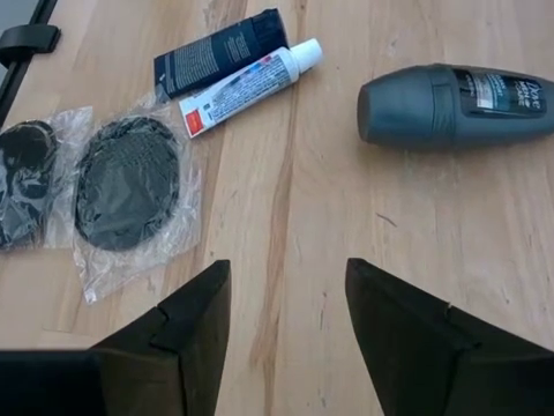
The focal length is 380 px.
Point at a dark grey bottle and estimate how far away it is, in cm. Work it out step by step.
Pixel: (463, 105)
Edges: (463, 67), (463, 146)
Apparent span = 146 - 67 = 79 px
Real span: about 4.1 cm
Distance from the camera = focal length * real span / apparent span = 380 * 4.1 / 79 = 19.7 cm
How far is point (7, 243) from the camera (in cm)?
23.8
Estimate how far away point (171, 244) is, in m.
0.224
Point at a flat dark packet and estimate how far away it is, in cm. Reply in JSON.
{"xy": [217, 50], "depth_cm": 25.5}
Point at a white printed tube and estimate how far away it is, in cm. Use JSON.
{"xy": [249, 86], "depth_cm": 24.3}
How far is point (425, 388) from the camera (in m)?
0.066
